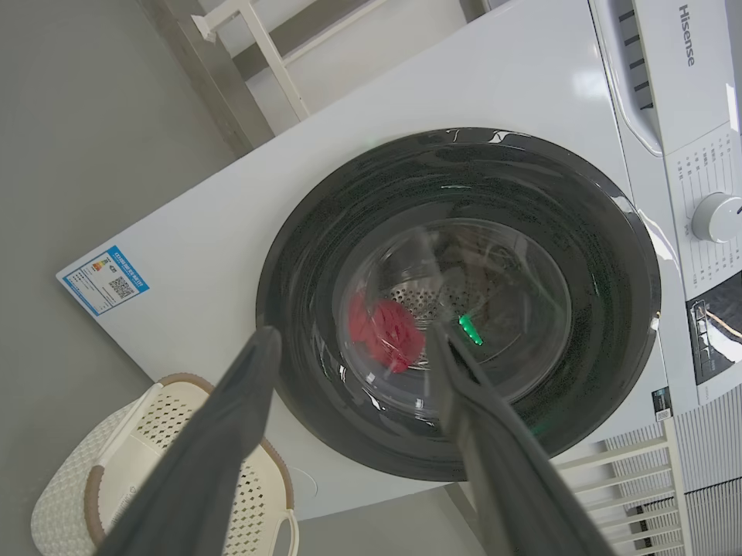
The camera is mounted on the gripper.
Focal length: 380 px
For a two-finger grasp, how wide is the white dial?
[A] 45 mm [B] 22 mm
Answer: [A]
